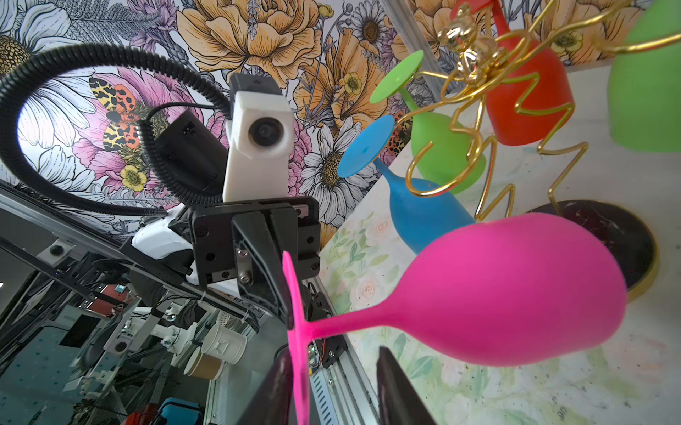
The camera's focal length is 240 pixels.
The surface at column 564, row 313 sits 112 mm from the camera.
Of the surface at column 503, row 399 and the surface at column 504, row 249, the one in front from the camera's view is the surface at column 504, row 249.
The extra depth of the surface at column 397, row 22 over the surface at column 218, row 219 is 559 mm.
